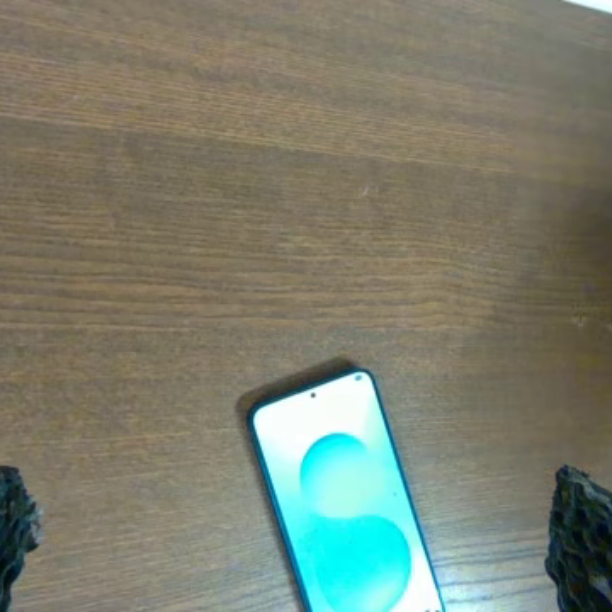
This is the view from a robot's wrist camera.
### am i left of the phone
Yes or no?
yes

